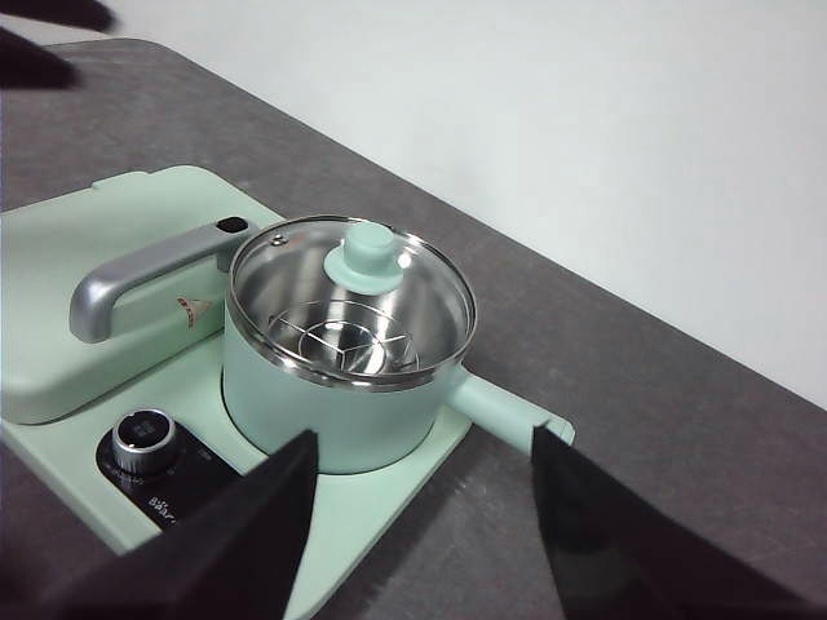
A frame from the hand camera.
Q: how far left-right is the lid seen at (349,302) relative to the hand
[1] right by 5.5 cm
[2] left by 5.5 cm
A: 2
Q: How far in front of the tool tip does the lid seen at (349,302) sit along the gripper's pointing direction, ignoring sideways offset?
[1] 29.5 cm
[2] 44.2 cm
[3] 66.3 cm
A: 1
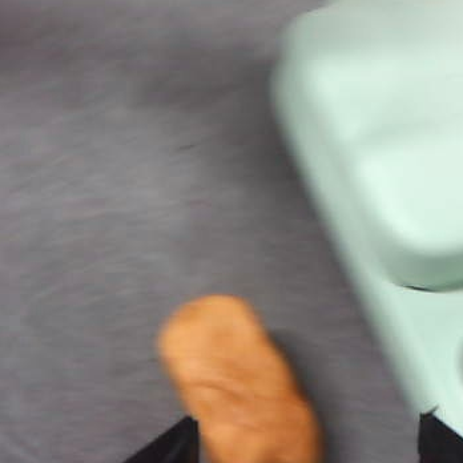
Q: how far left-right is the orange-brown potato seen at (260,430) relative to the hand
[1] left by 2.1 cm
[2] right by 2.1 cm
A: 1
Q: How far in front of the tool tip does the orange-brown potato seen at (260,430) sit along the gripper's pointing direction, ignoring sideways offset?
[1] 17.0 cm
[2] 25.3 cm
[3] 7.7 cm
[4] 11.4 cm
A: 4
